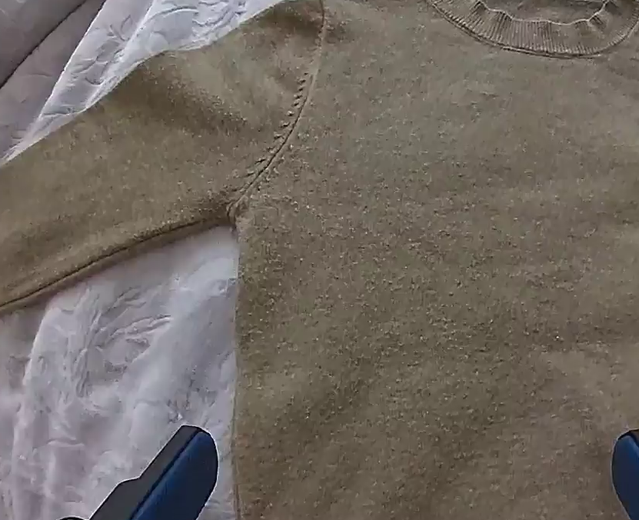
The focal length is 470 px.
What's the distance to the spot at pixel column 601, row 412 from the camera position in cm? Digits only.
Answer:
21.2
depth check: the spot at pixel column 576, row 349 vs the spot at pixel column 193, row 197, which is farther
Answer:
spot at pixel column 193, row 197
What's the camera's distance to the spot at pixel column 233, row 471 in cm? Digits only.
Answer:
24.8
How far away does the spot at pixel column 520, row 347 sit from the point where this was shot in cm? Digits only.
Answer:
23.8
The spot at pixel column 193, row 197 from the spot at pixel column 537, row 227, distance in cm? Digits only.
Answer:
21.5
